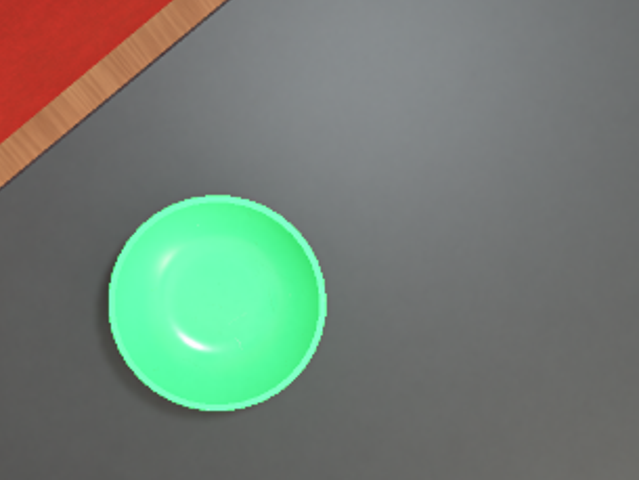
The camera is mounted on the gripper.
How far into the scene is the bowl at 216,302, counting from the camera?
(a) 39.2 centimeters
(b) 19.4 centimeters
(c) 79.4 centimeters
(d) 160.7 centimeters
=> a
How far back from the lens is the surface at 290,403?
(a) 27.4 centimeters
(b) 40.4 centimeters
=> b
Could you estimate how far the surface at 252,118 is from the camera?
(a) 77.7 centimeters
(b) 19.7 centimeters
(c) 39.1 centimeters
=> c
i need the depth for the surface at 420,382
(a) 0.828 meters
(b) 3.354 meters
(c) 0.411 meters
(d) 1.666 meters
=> c
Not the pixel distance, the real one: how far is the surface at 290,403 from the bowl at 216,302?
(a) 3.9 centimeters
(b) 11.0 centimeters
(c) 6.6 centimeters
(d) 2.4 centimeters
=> c
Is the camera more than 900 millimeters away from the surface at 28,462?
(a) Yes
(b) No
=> b
